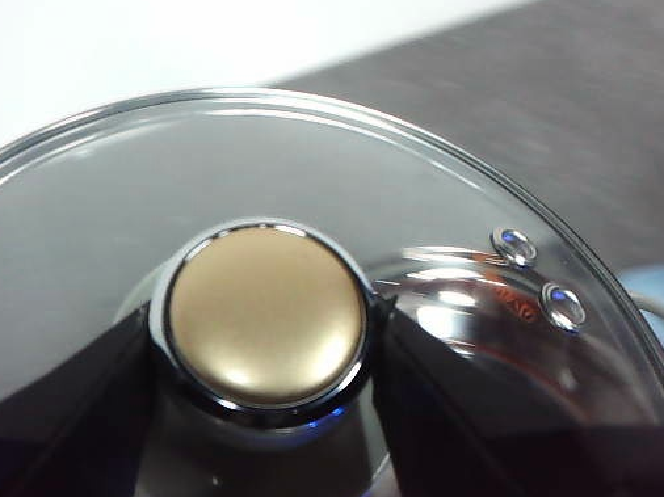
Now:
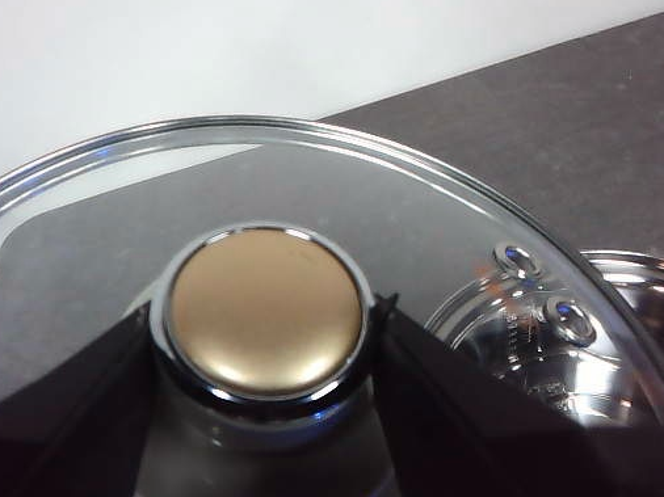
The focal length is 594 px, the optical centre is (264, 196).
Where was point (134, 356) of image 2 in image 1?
on the gripper
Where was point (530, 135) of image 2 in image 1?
hidden
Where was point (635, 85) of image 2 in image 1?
[473, 87]
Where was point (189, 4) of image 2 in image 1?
out of view
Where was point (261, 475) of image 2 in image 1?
moved
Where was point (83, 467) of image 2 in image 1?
on the gripper
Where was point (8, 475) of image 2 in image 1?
on the gripper
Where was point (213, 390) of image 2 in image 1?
moved
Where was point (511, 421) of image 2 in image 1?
on the gripper
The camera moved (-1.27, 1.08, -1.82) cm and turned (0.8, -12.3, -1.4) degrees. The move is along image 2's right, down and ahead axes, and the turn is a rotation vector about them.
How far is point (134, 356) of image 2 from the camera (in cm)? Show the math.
Match in image 1: it moves with the camera, so can't triangulate
Depth by eye ≈ 10.4 cm
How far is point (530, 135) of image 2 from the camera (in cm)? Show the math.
Match in image 1: hidden, so can't triangulate
Depth by eye ≈ 70.3 cm
